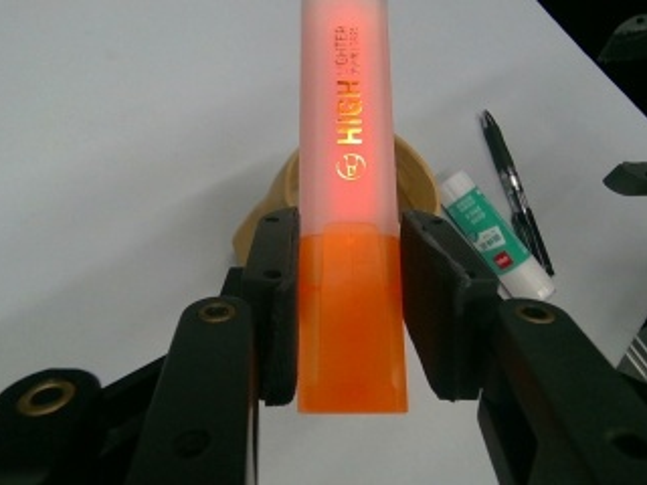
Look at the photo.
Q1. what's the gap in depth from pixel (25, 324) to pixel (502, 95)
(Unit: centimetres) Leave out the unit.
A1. 18.6

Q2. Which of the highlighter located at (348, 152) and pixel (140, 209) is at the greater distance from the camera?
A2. pixel (140, 209)

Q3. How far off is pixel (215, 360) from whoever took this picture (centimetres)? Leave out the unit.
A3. 6.1

